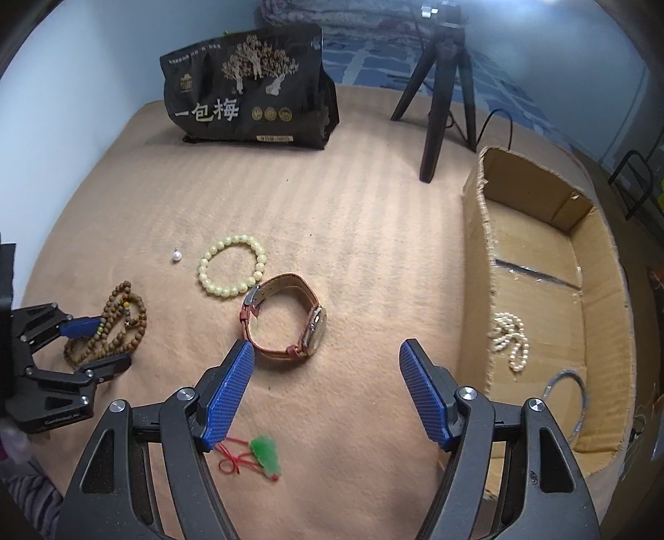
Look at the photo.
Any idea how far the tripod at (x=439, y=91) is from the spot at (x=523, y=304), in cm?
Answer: ~21.6 centimetres
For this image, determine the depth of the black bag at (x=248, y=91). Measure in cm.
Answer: I'd estimate 22.6 centimetres.
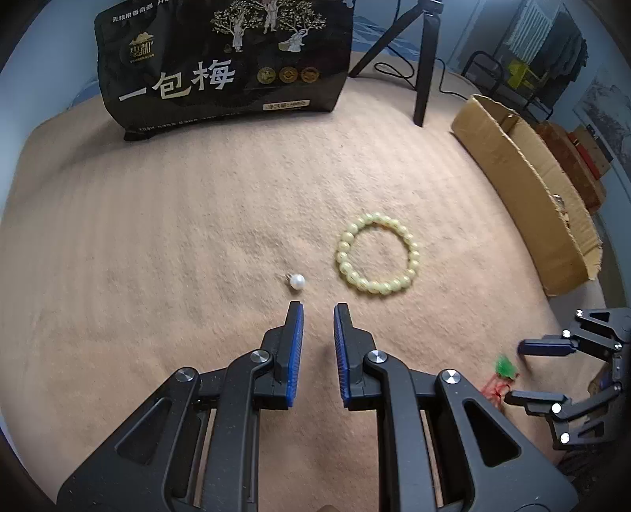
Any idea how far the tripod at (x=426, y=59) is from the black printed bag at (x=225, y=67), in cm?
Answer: ~23.2 centimetres
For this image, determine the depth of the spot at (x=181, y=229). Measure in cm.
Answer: I'd estimate 14.7 centimetres.
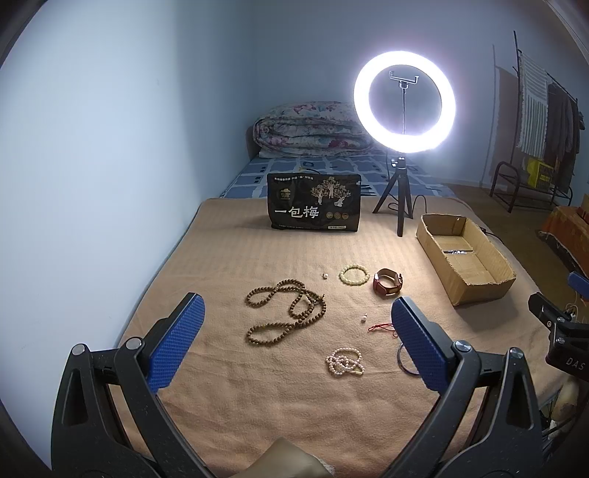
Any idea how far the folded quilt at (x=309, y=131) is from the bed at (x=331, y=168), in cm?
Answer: ~31.0 centimetres
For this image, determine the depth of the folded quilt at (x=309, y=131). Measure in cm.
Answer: I'd estimate 120.8 centimetres.
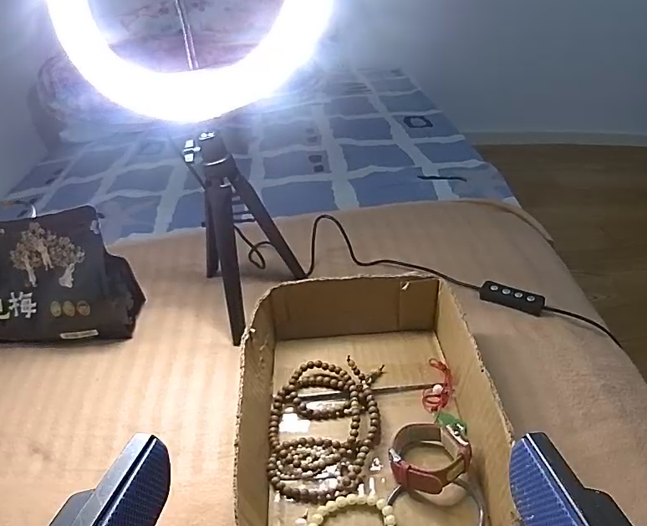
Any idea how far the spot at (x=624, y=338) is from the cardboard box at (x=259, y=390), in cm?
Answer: ~84.9 centimetres
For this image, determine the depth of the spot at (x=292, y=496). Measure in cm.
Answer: I'd estimate 34.1 centimetres.
